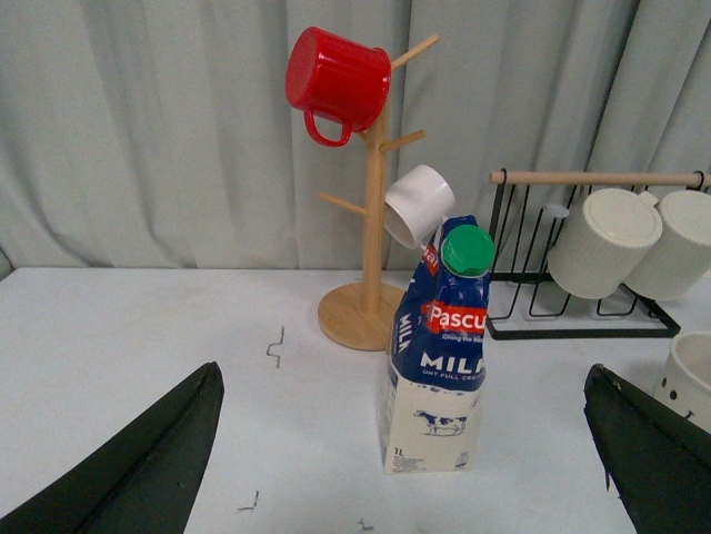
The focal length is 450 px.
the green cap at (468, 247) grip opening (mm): 30
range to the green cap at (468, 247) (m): 0.265
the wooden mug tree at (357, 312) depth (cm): 52.6
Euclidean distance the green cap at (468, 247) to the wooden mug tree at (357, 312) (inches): 10.9
